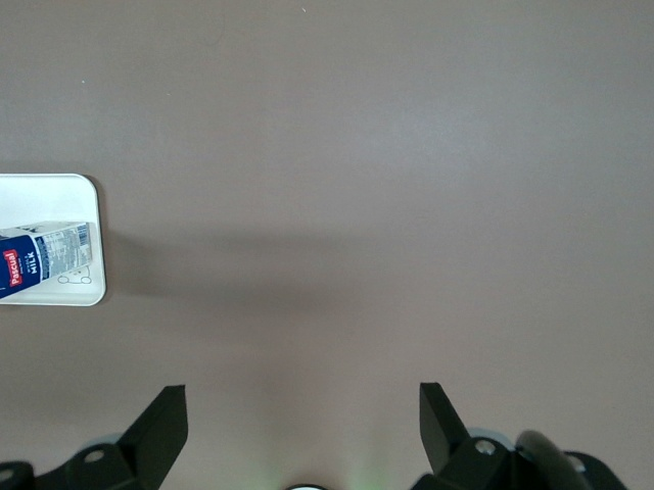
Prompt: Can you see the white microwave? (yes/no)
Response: no

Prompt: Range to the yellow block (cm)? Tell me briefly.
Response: The camera can't see the yellow block from here.

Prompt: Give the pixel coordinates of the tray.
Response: (51, 199)

